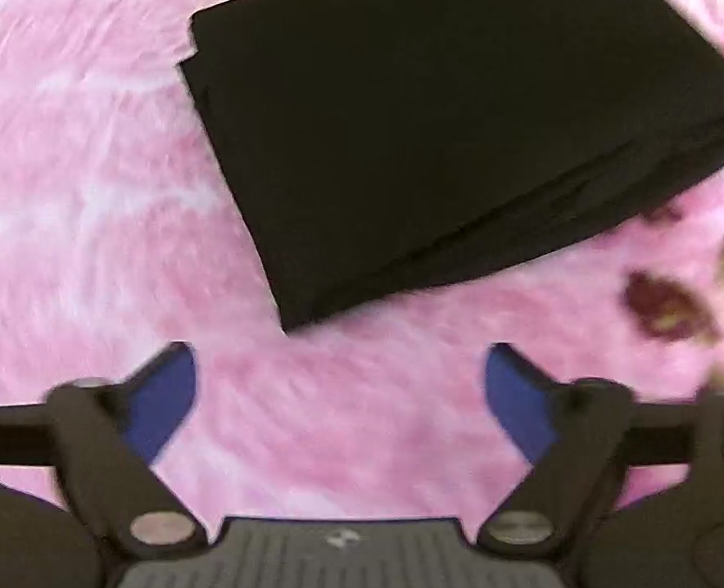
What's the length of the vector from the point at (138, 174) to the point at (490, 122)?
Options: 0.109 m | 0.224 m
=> 0.224 m
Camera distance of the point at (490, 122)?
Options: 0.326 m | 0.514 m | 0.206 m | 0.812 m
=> 0.326 m
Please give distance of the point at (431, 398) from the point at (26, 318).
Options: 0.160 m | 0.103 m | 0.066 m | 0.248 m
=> 0.248 m
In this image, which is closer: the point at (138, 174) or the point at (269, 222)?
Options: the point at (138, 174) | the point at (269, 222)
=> the point at (269, 222)
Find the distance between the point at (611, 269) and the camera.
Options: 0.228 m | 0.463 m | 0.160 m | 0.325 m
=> 0.325 m
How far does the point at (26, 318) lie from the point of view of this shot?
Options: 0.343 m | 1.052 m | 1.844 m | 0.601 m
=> 0.343 m
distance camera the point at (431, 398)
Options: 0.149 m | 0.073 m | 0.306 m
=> 0.306 m
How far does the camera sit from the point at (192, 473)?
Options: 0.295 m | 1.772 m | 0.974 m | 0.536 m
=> 0.295 m
